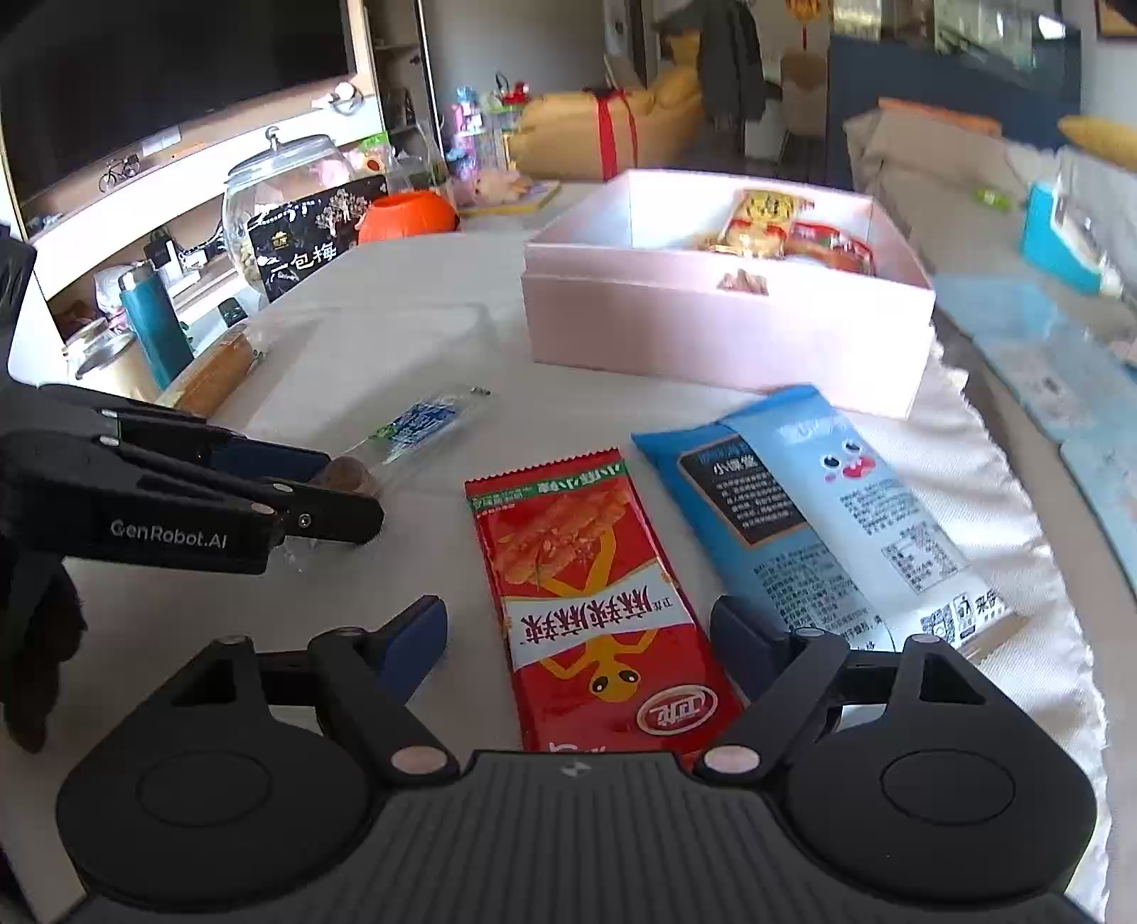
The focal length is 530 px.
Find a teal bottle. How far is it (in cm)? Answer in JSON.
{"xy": [153, 328], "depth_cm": 48.4}
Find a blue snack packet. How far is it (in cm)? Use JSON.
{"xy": [818, 512], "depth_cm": 16.4}
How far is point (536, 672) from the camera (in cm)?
14.2
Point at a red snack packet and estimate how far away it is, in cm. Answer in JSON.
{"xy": [590, 583], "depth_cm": 16.2}
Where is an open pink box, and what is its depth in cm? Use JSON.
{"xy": [725, 320], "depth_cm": 22.4}
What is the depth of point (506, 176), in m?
0.961
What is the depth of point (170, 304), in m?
0.500
